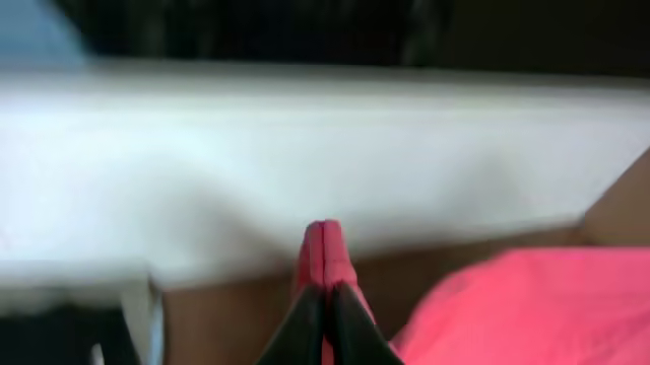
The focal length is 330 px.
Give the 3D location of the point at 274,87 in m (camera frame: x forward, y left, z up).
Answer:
(0.451, 0.073, 0.131)

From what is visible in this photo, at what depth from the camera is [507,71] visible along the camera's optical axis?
0.626m

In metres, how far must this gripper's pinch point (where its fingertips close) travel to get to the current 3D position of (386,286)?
0.655

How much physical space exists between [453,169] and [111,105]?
55.9 cm

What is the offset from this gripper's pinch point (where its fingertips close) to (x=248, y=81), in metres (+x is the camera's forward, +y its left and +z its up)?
(0.353, 0.107, 0.173)

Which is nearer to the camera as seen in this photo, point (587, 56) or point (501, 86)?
point (501, 86)

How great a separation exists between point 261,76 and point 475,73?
0.397 m

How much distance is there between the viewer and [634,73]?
0.728m

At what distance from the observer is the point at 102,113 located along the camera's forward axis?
39.2 cm

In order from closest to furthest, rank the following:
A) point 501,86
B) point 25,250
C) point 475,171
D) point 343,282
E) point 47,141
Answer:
1. point 343,282
2. point 47,141
3. point 25,250
4. point 501,86
5. point 475,171

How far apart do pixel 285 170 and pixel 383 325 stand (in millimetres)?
366

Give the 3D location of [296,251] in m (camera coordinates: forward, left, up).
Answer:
(0.645, 0.062, -0.134)

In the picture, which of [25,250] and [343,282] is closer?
[343,282]

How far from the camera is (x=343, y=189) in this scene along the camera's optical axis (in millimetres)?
574

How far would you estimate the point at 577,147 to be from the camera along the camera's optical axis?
0.708m

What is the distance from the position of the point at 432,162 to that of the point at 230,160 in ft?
1.164

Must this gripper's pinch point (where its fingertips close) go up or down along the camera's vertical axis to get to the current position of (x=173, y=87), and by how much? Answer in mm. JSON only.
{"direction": "up", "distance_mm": 154}

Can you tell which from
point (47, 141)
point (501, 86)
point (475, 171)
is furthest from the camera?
point (475, 171)

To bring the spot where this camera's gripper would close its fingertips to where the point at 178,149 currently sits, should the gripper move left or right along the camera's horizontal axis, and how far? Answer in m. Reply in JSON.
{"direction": "left", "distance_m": 0.198}

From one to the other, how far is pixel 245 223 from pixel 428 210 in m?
0.372

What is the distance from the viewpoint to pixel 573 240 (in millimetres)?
918

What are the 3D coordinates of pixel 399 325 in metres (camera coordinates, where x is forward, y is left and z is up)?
(0.645, -0.141, -0.280)

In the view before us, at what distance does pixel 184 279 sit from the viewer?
0.600 meters

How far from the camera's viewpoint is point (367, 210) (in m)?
0.629

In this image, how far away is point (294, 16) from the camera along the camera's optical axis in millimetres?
469

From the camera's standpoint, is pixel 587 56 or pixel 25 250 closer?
pixel 25 250

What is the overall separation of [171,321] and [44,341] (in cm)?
18.7
